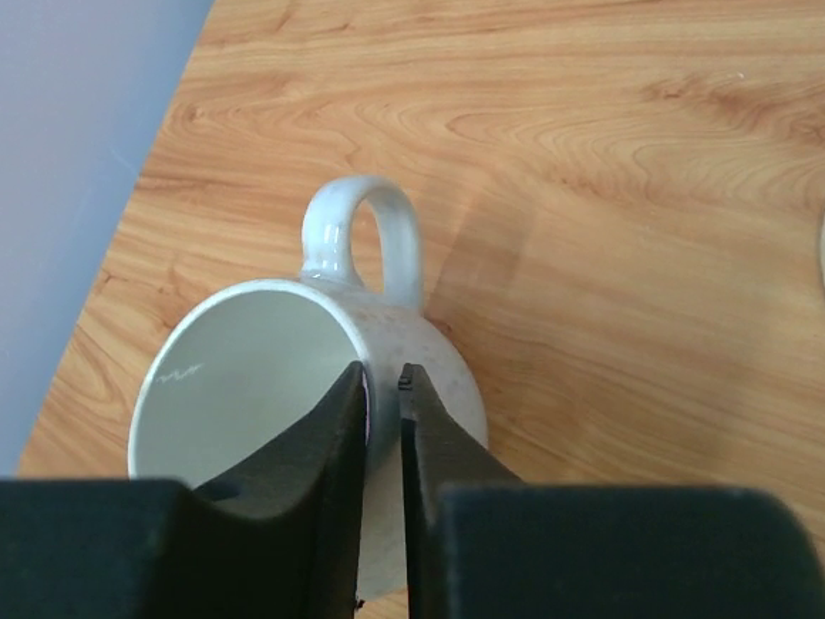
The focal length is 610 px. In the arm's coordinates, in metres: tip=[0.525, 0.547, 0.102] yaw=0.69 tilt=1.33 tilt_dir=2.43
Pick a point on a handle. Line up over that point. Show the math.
Handle: at (340, 195)
Where the gripper would land: (525, 434)
Error right in the picture ≈ -0.016 m
Error up in the picture ≈ 0.058 m
Picture right, in the arm's axes = (cos(yaw), sin(yaw)) = (cos(0.69), sin(0.69)) = (0.771, 0.637)
Picture up, in the arm's axes = (-sin(yaw), cos(yaw)) = (-0.637, 0.771)
Move = error right * picture right + error up * picture up = -0.016 * (0.771, 0.637) + 0.058 * (-0.637, 0.771) = (-0.049, 0.035) m
Target = tip + move = (0.525, 0.547) + (-0.049, 0.035) = (0.476, 0.582) m
Length of the move = sqrt((-0.049)^2 + 0.035^2) = 0.060 m
Lined up before the move (within 0.02 m)? 0.060 >= 0.02, so no
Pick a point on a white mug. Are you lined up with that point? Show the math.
White mug: at (261, 347)
Where the gripper would land: (525, 434)
Error right in the picture ≈ -0.054 m
Error up in the picture ≈ 0.021 m
Picture right, in the arm's axes = (cos(yaw), sin(yaw)) = (cos(0.69), sin(0.69)) = (0.771, 0.637)
Picture up, in the arm's axes = (-sin(yaw), cos(yaw)) = (-0.637, 0.771)
Move = error right * picture right + error up * picture up = -0.054 * (0.771, 0.637) + 0.021 * (-0.637, 0.771) = (-0.055, -0.018) m
Target = tip + move = (0.525, 0.547) + (-0.055, -0.018) = (0.470, 0.529) m
Length of the move = sqrt((-0.055)^2 + (-0.018)^2) = 0.058 m
Lined up (within 0.02 m)? 0.058 >= 0.02, so no
